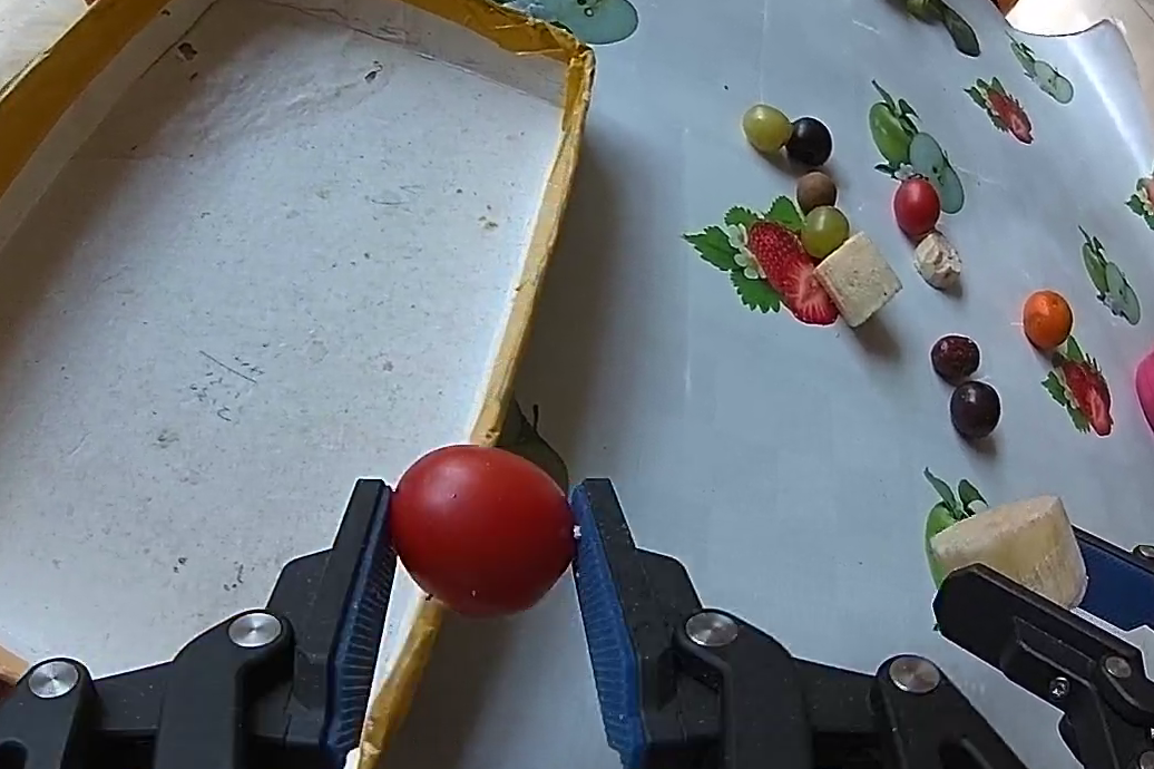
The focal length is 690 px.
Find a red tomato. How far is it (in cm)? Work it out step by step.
Position in the image: (481, 531)
Endpoints: (415, 462), (546, 593)
Size in pixels = sqrt((546 - 415)**2 + (593 - 462)**2) = 185 px
Physical size ~ 3.1 cm
Depth = focal length * physical size / size in pixels = 690 * 3.1 / 185 = 11.6 cm
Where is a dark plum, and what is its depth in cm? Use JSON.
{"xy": [976, 410], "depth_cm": 26.3}
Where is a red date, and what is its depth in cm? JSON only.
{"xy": [955, 359], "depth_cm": 28.4}
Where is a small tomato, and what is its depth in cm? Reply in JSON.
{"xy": [916, 207], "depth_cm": 33.0}
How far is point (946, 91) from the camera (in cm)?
42.5
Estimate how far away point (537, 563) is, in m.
0.11
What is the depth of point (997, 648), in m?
0.11
